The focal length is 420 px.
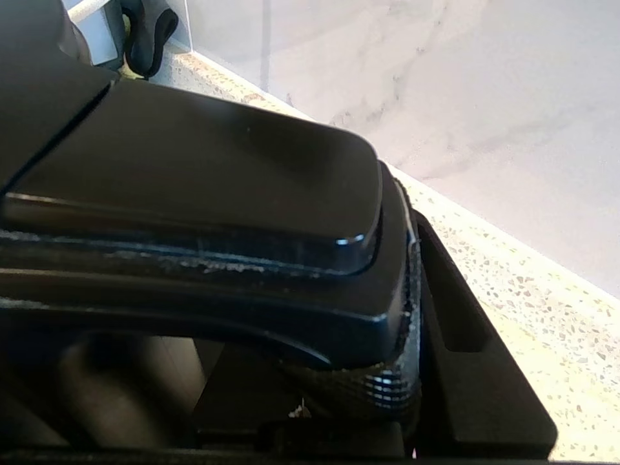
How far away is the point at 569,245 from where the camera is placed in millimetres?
222

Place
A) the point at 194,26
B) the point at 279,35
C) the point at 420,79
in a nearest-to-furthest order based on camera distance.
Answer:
the point at 420,79, the point at 279,35, the point at 194,26

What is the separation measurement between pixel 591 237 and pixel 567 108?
0.070 meters

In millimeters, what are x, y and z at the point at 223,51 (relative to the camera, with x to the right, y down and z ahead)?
(-72, -150, 347)

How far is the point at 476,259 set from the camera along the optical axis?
0.827 ft

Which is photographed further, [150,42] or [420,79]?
[150,42]

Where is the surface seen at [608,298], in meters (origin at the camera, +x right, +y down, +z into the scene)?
(0.162, 0.036, 0.220)

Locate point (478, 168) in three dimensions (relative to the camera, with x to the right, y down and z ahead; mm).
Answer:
(96, -37, 236)

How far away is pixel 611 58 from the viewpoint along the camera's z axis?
168 millimetres

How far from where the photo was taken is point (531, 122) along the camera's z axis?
203 mm

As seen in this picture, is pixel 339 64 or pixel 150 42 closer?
pixel 339 64

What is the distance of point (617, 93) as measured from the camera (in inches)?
6.83

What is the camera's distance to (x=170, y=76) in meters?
0.405

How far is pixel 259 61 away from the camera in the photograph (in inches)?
12.62

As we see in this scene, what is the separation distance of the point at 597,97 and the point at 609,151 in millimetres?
26

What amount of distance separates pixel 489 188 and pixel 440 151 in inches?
1.43

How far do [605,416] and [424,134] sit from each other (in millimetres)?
187

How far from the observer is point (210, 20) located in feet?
1.107

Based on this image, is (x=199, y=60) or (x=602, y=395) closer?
(x=602, y=395)

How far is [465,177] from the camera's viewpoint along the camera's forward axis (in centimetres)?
24.5

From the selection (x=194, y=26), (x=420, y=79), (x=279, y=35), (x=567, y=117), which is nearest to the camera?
(x=567, y=117)

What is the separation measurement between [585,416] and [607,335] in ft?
0.151

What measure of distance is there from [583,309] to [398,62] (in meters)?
0.172
